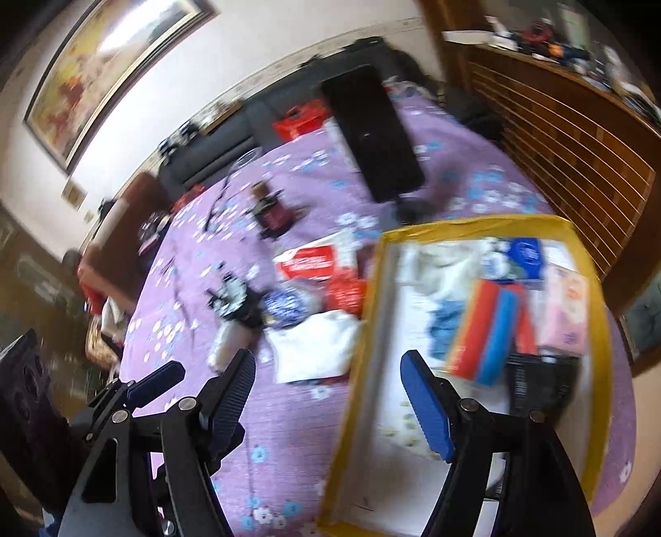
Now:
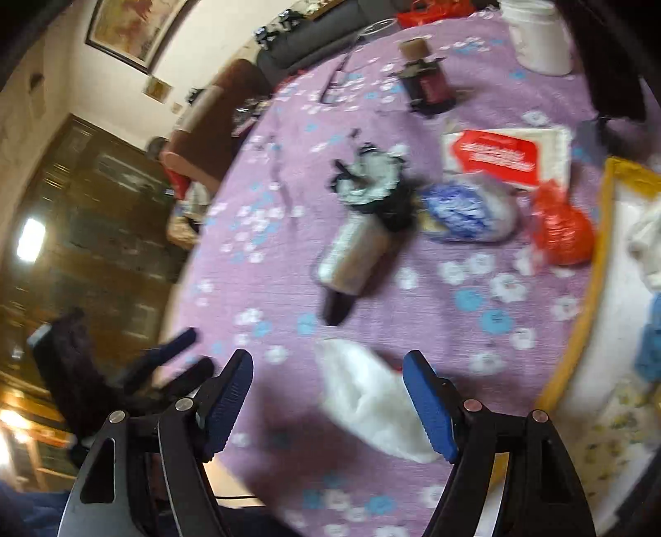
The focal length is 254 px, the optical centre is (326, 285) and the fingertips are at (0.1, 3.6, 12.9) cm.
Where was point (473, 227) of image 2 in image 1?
[292, 314]
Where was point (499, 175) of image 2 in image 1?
[308, 275]
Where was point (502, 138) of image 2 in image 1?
[310, 249]
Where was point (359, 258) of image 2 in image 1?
[230, 347]
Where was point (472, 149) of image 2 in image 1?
[291, 263]
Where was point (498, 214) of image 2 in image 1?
[307, 301]
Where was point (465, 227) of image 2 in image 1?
[287, 315]
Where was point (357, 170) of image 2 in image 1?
[222, 293]
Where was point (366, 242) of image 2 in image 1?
[233, 337]
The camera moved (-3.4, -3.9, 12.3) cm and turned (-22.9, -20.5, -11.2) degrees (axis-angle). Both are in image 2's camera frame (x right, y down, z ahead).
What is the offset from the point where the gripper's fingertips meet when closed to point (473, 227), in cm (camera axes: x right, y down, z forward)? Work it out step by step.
In image 1: (292, 314)
Lens distortion: too large to triangulate
Depth by eye ≈ 15.5 cm
Right of the camera ≈ 10.4 cm
Down from the camera ≈ -4.1 cm
Offset = (right, down, depth) - fingertips = (10.4, -4.1, 15.5) - (0.1, 3.6, 12.9) = (10.3, -7.7, 2.6) cm
Would the fingertips close on that exact spot? no
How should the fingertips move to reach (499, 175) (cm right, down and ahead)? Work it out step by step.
In image 1: (308, 275)
Lens distortion: too large to triangulate
Depth by eye ≈ 14.7 cm
Right of the camera ≈ 13.2 cm
Down from the camera ≈ -8.4 cm
Offset = (right, down, depth) - fingertips = (13.2, -8.4, 14.7) - (0.1, 3.6, 12.9) = (13.1, -12.0, 1.8) cm
Would the fingertips close on that exact spot? no
